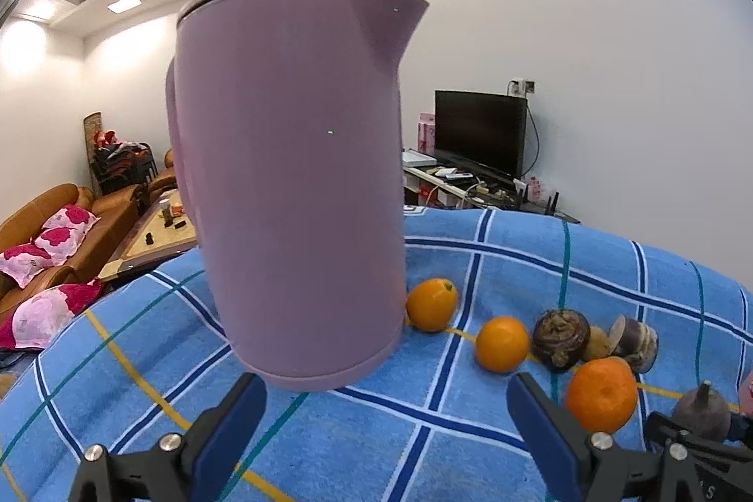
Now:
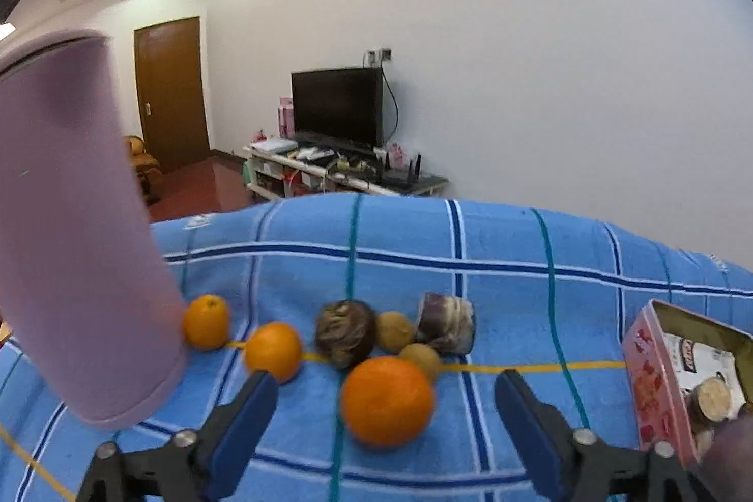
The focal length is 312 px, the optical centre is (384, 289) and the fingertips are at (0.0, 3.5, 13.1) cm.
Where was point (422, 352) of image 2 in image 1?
[622, 363]
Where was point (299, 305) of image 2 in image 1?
[517, 307]
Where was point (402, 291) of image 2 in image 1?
[600, 312]
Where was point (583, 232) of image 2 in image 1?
[726, 289]
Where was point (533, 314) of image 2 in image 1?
[686, 352]
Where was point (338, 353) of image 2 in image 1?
[559, 352]
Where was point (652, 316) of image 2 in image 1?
out of view
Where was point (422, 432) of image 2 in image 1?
[622, 427]
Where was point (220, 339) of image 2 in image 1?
[445, 322]
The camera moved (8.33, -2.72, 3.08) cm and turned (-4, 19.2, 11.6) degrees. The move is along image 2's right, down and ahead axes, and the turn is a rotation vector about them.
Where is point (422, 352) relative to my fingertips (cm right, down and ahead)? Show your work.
Match in image 1: (622, 363)
Lens distortion: too large to triangulate
Estimated depth: about 18.2 cm
Right of the camera = (x - centre x) * depth / focal length = (422 - 384) * 18.2 / 312 = 2.2 cm
Down from the camera = (y - centre y) * depth / focal length = (352 - 289) * 18.2 / 312 = 3.7 cm
Offset = (right, down, depth) - fingertips = (2.2, 3.7, 18.2) - (0.0, 3.5, 13.1) = (2.2, 0.2, 5.1) cm
Between the fingers? no
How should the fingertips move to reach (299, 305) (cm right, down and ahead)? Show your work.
Match in image 1: (517, 307)
Lens distortion: too large to triangulate
Estimated depth: about 21.7 cm
Right of the camera: about -6.1 cm
Down from the camera: about 1.1 cm
Offset = (right, down, depth) - fingertips = (-6.1, 1.1, 21.7) - (0.0, 3.5, 13.1) = (-6.1, -2.4, 8.6) cm
Between the fingers? no
